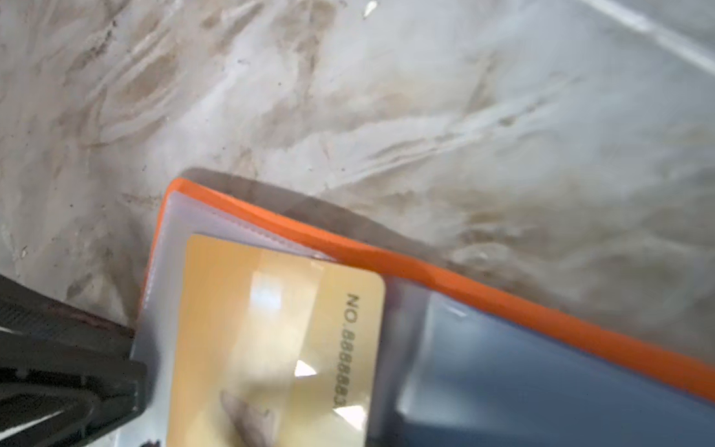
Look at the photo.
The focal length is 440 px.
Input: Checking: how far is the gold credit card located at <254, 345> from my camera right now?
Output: 0.100 m
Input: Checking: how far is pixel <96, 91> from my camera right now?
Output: 0.138 m
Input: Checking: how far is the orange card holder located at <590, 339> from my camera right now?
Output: 0.091 m
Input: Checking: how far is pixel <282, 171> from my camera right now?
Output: 0.113 m
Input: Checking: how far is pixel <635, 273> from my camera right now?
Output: 0.091 m
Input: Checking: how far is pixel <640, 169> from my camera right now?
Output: 0.090 m
